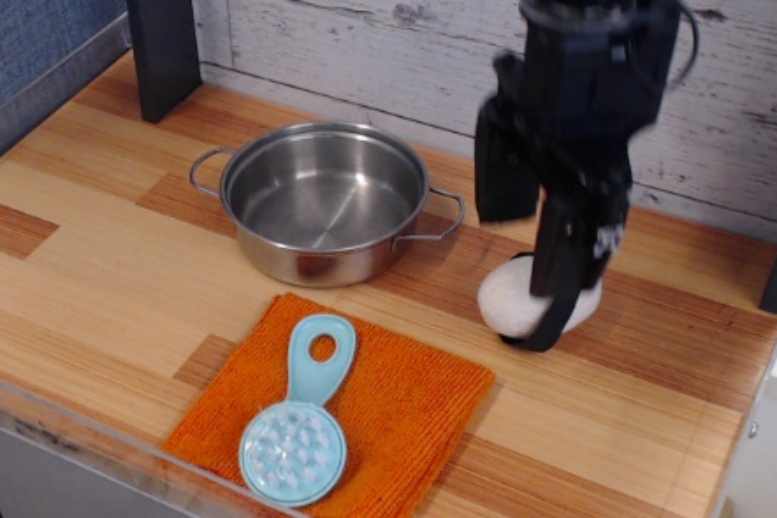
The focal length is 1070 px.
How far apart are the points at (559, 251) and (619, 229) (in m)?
0.023
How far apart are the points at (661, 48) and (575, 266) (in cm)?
8.6
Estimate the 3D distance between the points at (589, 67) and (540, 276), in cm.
8.1
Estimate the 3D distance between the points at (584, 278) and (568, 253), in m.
0.027
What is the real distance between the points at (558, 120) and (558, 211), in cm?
3.4
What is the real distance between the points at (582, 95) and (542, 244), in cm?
5.7
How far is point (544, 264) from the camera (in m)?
0.406
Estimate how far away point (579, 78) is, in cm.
38.0
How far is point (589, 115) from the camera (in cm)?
39.2
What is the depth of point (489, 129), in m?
0.435
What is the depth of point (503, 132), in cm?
43.8
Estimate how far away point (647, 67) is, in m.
0.385
